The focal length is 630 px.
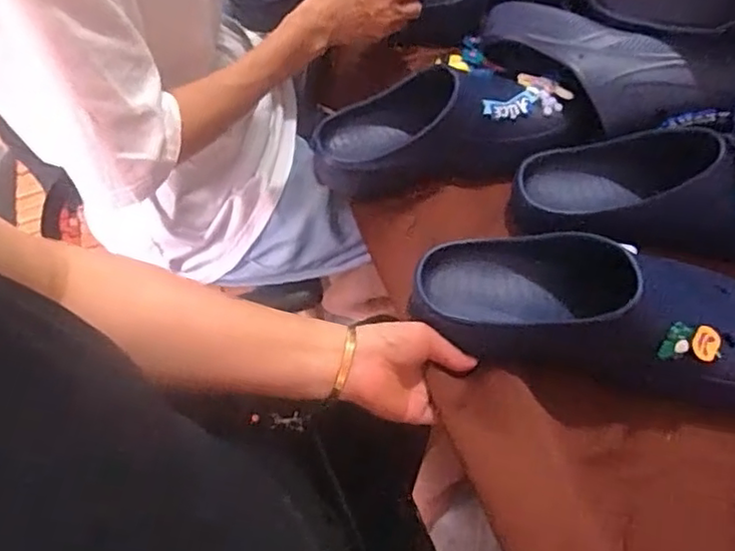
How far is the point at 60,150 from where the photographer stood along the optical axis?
0.591 meters

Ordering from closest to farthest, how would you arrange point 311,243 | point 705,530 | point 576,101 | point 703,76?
1. point 705,530
2. point 703,76
3. point 576,101
4. point 311,243

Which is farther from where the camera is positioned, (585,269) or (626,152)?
(626,152)

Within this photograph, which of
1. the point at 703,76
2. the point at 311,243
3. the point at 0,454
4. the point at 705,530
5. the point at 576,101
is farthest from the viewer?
the point at 311,243

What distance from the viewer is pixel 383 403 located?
18.99 inches

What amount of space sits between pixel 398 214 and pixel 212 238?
0.242 m

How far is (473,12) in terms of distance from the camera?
707 mm

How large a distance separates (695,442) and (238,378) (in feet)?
1.176

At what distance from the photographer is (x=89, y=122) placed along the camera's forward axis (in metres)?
0.482

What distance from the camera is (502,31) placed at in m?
0.610

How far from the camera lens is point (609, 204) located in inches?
21.82

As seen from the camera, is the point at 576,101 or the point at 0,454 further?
the point at 576,101

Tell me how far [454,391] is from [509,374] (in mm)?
49

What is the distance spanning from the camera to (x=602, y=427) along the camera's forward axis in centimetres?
49.8

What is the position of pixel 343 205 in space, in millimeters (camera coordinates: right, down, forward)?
(-29, -84, 760)

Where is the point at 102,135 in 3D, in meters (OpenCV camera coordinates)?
(-0.204, -0.108, 0.491)

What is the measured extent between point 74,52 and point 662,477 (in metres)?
0.539

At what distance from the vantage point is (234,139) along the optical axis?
76.2 centimetres

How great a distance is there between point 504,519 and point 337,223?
428 mm

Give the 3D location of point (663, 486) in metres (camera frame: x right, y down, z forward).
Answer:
(0.231, 0.165, 0.482)

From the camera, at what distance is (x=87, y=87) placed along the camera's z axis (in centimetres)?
46.4

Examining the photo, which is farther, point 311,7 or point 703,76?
point 311,7

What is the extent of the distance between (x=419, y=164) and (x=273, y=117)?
29.9cm
